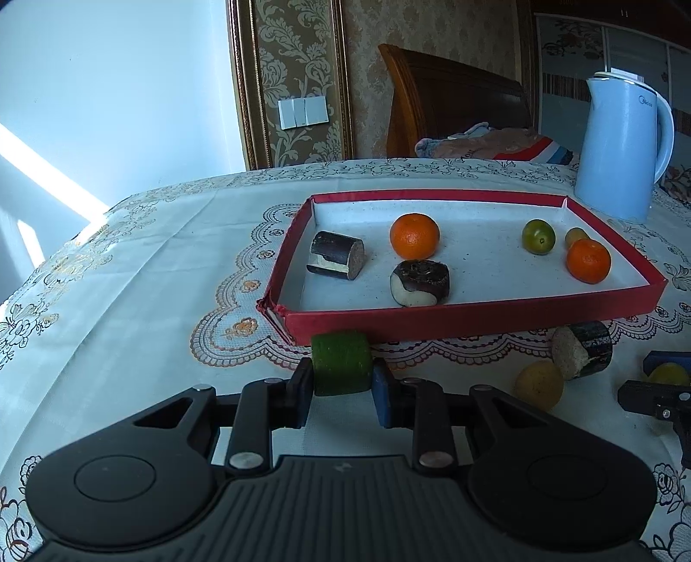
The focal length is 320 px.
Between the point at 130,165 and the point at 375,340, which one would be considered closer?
the point at 375,340

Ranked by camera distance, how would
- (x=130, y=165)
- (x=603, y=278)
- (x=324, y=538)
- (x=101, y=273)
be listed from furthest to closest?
(x=130, y=165) > (x=101, y=273) > (x=603, y=278) > (x=324, y=538)

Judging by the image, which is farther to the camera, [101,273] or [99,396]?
[101,273]

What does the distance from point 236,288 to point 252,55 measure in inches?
29.89

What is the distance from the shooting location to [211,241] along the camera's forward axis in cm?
34.2

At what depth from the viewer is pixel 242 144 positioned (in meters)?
0.779

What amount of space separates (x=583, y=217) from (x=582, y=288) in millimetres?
127

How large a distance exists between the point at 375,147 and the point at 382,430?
122.2 centimetres

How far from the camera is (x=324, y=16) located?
75.3 cm

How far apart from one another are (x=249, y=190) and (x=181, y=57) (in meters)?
0.515

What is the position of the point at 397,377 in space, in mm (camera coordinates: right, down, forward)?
(32, 50, 174)

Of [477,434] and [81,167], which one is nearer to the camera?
[477,434]

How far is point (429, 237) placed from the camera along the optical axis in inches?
10.16

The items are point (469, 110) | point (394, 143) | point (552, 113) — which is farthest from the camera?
point (552, 113)

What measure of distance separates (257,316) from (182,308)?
0.070 m

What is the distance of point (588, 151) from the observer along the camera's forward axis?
36.9 centimetres

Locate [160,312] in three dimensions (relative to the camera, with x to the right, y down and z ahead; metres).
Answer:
(-0.148, 0.020, 0.237)

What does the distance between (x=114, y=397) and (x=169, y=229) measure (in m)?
0.281

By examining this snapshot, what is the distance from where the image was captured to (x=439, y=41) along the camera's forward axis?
3.973 ft

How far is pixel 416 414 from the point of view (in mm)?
81

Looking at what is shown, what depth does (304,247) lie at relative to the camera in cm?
28.4

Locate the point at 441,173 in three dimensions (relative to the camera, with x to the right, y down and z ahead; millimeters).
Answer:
(171, -194, 507)

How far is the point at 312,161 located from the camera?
3.168ft
